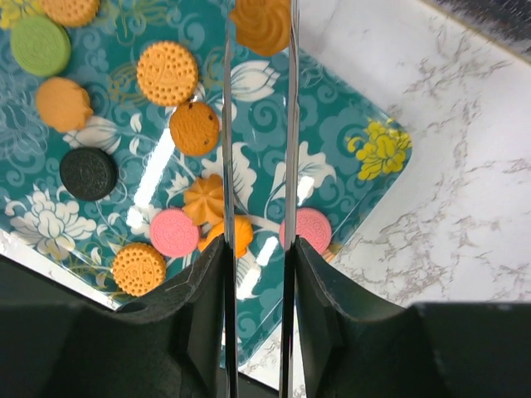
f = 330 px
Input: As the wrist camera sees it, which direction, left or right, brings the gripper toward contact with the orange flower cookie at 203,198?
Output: Left.
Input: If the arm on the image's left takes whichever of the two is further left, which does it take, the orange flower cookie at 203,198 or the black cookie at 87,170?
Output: The black cookie.
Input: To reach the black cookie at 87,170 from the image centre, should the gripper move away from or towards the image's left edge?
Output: Towards.
